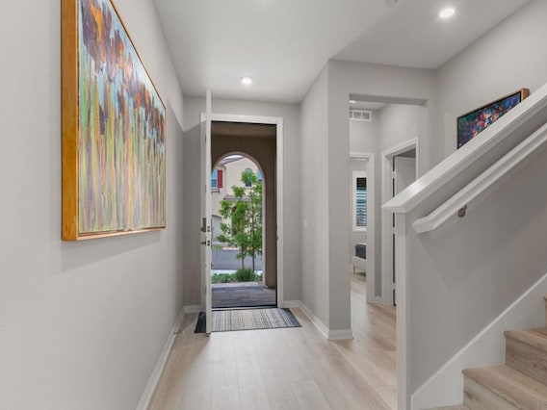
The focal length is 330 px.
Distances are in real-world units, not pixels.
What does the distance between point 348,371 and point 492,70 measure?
8.81 ft

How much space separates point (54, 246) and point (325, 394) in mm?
1876

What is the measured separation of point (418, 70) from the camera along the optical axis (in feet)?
11.1

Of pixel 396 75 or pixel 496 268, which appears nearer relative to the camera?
pixel 496 268

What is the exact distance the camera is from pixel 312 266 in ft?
12.2

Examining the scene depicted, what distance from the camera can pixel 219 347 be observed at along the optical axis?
2.92m

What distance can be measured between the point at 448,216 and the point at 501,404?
0.85m

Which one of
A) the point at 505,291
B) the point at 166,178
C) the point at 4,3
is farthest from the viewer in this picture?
the point at 166,178

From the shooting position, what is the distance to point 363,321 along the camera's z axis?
3628 mm

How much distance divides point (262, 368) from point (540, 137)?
231cm

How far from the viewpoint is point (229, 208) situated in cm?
673

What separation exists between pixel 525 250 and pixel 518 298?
27 centimetres

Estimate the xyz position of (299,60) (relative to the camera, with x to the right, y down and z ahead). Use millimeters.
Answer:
(248, -1397, 3180)

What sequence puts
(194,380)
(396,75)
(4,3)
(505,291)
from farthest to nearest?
(396,75), (194,380), (505,291), (4,3)

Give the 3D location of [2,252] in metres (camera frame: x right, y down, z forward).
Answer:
(-0.58, 0.10, 0.72)

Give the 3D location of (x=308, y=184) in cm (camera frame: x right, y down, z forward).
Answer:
(42, -24, 388)

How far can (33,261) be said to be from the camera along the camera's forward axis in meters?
0.84

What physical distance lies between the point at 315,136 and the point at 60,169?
291 cm

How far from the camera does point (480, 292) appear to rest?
175cm

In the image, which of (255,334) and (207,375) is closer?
(207,375)

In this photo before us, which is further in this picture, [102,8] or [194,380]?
[194,380]

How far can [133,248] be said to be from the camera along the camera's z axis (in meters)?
1.80

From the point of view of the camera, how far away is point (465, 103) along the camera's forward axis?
9.82 feet
